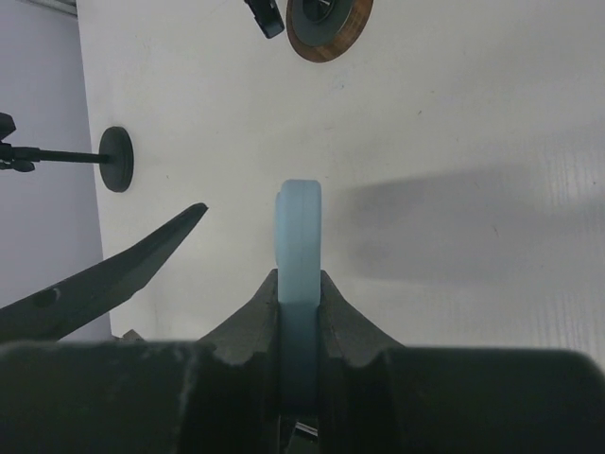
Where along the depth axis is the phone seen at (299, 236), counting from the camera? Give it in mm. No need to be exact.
roughly 103 mm

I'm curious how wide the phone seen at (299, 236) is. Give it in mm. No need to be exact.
roughly 12 mm

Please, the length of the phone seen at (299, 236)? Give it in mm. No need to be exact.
roughly 63 mm

